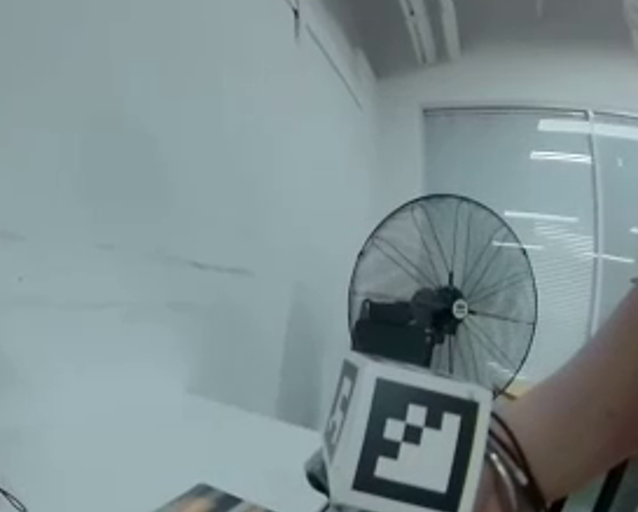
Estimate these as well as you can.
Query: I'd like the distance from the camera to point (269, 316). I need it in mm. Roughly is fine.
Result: around 1123 mm
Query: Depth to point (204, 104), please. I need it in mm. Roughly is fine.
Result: around 830 mm
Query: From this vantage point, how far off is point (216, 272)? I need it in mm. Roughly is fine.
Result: around 855 mm
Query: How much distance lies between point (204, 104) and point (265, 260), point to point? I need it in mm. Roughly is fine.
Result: around 469 mm
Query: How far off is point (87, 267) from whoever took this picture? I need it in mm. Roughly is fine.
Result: around 508 mm
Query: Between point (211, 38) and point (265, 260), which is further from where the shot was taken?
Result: point (265, 260)
